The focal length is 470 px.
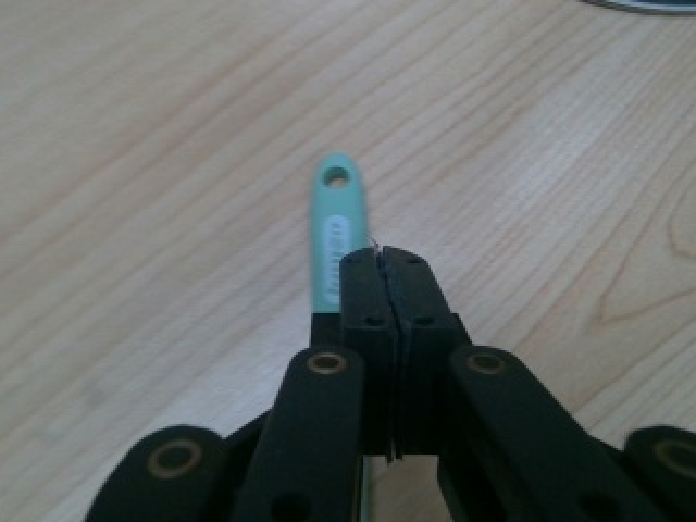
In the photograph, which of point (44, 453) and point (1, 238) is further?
point (1, 238)

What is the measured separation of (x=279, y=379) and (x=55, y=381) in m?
0.063

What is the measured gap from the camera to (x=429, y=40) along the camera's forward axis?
0.153 metres

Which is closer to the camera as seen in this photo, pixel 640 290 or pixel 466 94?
pixel 640 290

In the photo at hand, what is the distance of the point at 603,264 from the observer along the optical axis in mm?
127

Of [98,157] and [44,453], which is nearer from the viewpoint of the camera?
[44,453]

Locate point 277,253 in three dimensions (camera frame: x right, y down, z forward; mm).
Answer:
(-20, -2, 133)

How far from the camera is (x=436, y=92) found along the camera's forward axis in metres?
0.147

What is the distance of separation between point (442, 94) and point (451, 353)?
0.097 m

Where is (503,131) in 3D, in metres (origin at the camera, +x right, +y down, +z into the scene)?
(0.046, -0.038, 0.141)

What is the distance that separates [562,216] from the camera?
0.132 metres

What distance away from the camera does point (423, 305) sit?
8.3 cm

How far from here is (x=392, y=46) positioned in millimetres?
154

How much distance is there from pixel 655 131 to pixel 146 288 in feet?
0.501

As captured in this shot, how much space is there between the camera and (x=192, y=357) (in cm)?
12.6

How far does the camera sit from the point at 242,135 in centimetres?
14.7

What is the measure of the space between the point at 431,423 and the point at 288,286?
0.204 feet

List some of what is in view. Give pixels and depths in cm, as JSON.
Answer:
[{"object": "teal handle", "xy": [338, 214], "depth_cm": 13.1}]
